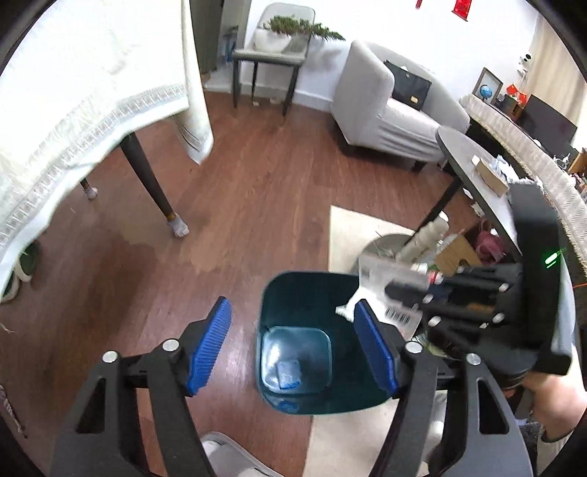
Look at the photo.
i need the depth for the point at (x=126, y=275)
Estimated at 0.556 m.
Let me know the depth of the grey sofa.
The depth is 0.850 m.
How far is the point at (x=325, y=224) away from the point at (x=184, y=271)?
0.515 m
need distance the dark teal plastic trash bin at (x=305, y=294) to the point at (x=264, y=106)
~1.450 m
